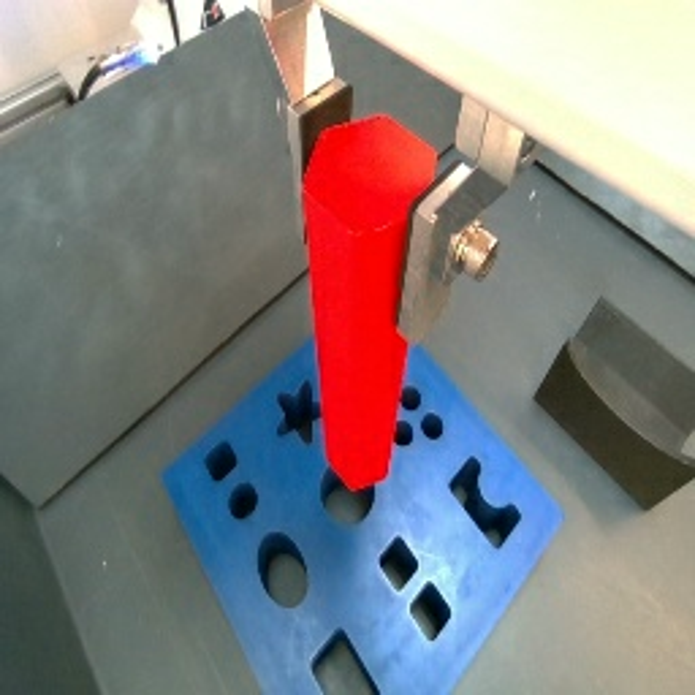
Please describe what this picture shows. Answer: A robotic gripper holds a red hexagonal bar above a blue board with holes of various shapes, with a dark block that has a curved recess resting on the grey surface to the right.
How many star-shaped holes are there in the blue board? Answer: There is one star-shaped hole in the blue board.
Of pixel [422, 107] and pixel [55, 590], is the latter farther from the camera? Yes or no? Answer: No.
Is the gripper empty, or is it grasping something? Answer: It is grasping something.
Assess if the red bar seen at [354, 308] is at a larger distance from the camera than the blue block seen at [367, 547]. Yes or no? Answer: No.
Is pixel [232, 644] nearer the camera than pixel [587, 337] is? Yes or no? Answer: Yes.
Compute the depth of pixel [655, 223] in camera coordinates. I need it in inches. Answer: 20.4 inches.
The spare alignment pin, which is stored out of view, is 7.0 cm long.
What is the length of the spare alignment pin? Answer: 7.0 cm
